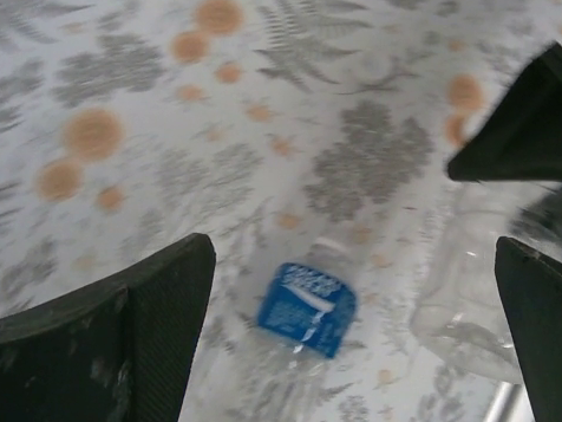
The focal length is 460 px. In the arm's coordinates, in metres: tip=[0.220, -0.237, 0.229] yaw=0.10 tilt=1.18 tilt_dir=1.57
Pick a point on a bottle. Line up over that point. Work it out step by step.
Bottle: at (256, 415)
Going straight down, the gripper lands at: (295, 287)
Gap right in the picture: about -0.018 m
Gap up in the picture: about -0.086 m
Picture right, in the arm's axes = (cos(yaw), sin(yaw)) = (cos(0.10), sin(0.10)) = (0.995, 0.100)
Picture up, in the arm's axes = (-sin(yaw), cos(yaw)) = (-0.100, 0.995)
Move = gap right * picture right + gap up * picture up = -0.018 * (0.995, 0.100) + (-0.086) * (-0.100, 0.995) = (-0.009, -0.087) m
Target = tip + move = (0.220, -0.237) + (-0.009, -0.087) = (0.211, -0.324) m
Length of the move = sqrt((-0.009)^2 + (-0.087)^2) = 0.087 m
Already lined up (within 0.02 m)? 0.087 >= 0.02, so no
